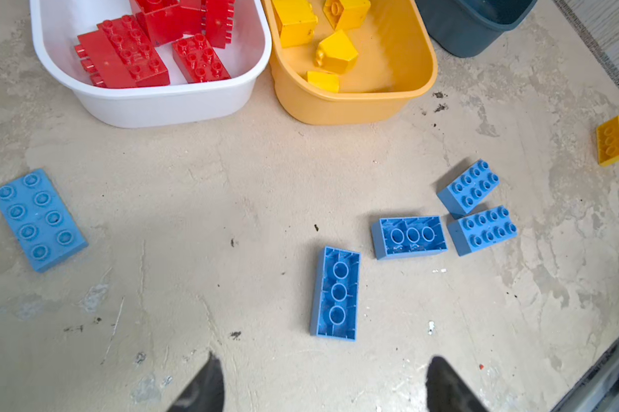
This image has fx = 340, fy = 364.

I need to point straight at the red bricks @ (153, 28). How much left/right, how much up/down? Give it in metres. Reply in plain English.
Needs 0.147 m left and 0.065 m up to point at the red bricks @ (153, 28).
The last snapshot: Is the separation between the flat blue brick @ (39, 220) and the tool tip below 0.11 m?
no
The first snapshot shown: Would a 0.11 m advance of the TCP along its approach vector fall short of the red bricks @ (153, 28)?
yes
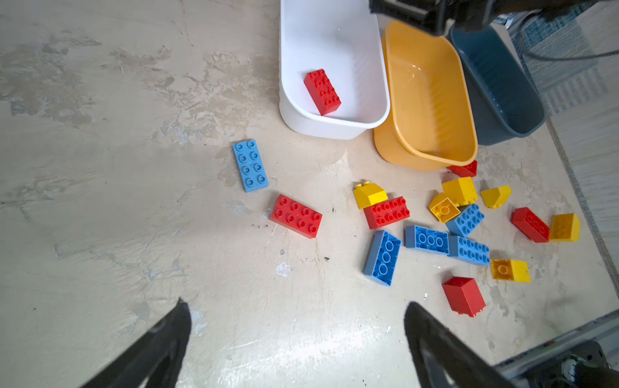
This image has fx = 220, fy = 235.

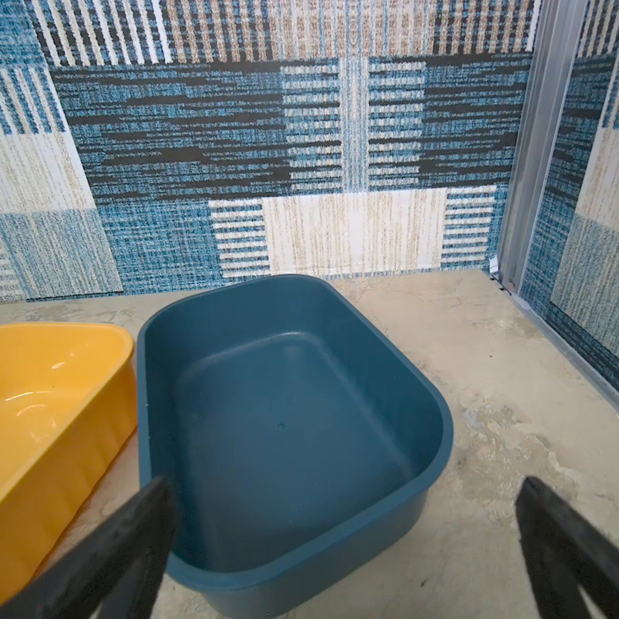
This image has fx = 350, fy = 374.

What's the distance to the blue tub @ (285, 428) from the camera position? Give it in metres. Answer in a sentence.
It's about 0.270 m away.
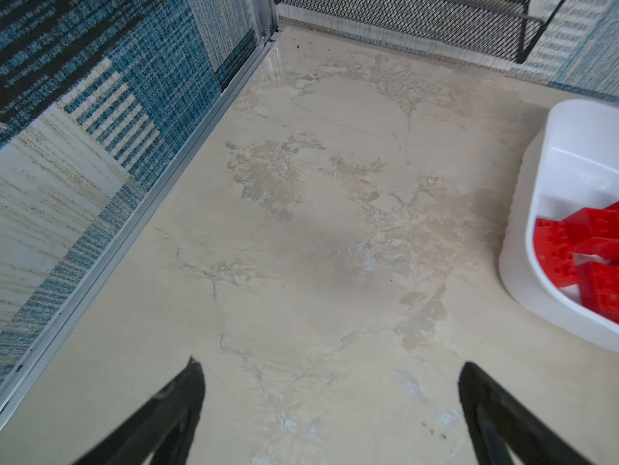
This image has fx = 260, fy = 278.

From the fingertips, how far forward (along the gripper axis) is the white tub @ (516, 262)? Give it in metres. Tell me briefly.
Approx. 0.135 m.
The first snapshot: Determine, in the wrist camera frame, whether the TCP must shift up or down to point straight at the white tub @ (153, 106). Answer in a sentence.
Go up.
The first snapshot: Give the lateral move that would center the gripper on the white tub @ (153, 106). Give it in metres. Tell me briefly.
Something like 0.125 m left.
